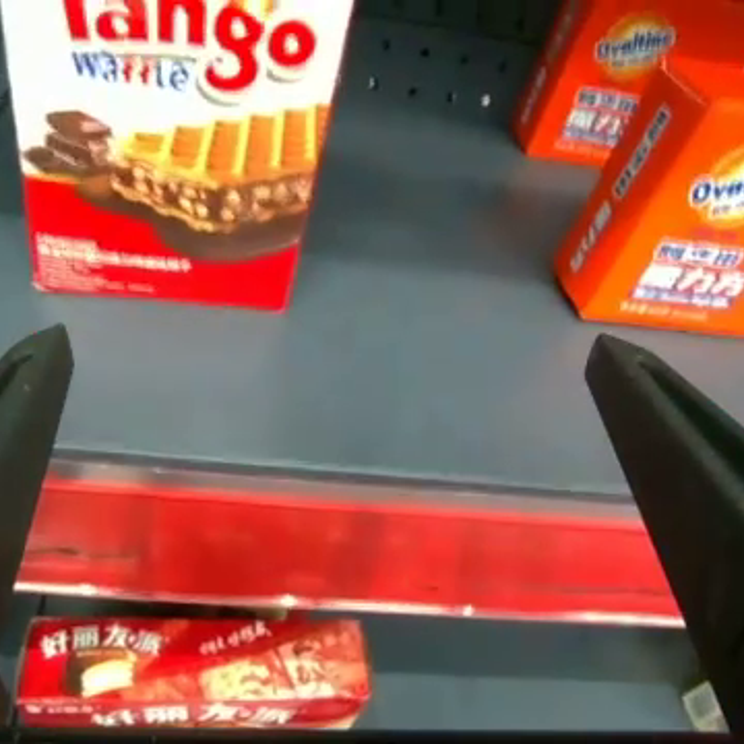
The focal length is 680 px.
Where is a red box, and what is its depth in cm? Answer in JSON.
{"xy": [189, 672], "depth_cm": 48.2}
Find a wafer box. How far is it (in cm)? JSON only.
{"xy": [174, 145], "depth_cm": 22.7}
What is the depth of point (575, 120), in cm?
41.6
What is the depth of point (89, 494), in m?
0.207
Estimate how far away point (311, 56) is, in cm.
21.0
